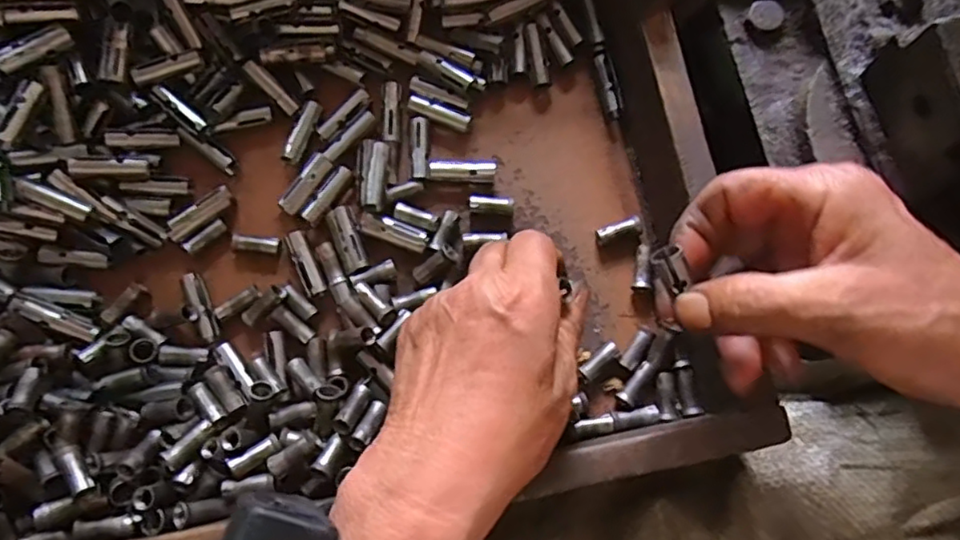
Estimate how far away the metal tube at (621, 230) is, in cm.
35.4
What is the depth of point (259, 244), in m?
0.343
